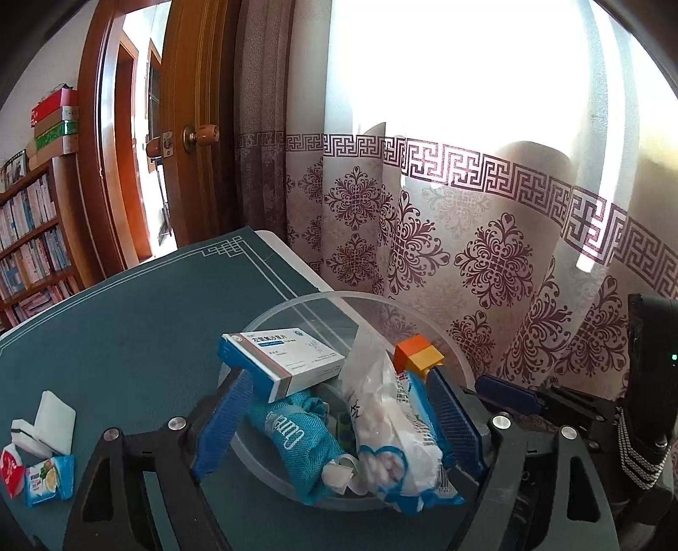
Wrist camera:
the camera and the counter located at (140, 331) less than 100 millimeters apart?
no
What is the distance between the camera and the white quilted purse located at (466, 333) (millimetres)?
not in this picture
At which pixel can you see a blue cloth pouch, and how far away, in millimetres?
(297, 437), 134 millimeters
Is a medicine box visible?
yes
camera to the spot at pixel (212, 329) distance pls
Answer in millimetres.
286
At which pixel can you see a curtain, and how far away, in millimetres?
(487, 263), 327 millimeters
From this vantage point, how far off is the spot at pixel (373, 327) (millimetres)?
307
